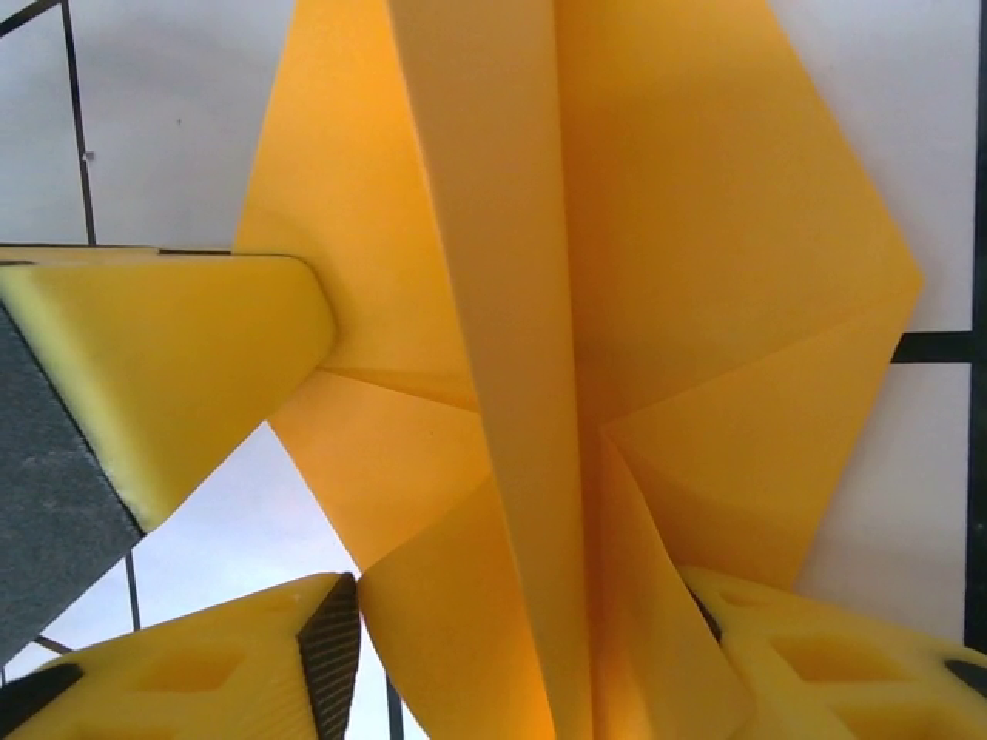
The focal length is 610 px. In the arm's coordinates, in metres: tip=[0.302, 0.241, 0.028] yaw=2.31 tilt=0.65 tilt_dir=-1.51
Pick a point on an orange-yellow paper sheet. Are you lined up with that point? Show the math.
Orange-yellow paper sheet: pixel (597, 238)
Where the gripper would land, going straight down: (506, 601)
Offset right in the image ≈ 0.012 m
Offset up in the image ≈ 0.056 m
Image right, in the arm's axes = (cos(yaw), sin(yaw)) = (cos(2.31), sin(2.31)) = (-0.674, 0.739)
Image up, in the arm's axes = (-sin(yaw), cos(yaw)) = (-0.739, -0.674)
Move = offset right · image right + offset up · image up = 0.012 · (-0.674, 0.739) + 0.056 · (-0.739, -0.674) = (-0.049, -0.029) m
Goal = tip + move = (0.302, 0.241) + (-0.049, -0.029) = (0.253, 0.212) m
Length of the move = √((-0.049)² + (-0.029)²) = 0.057 m
Lined up (within 0.02 m)? 0.057 ≥ 0.02, so no
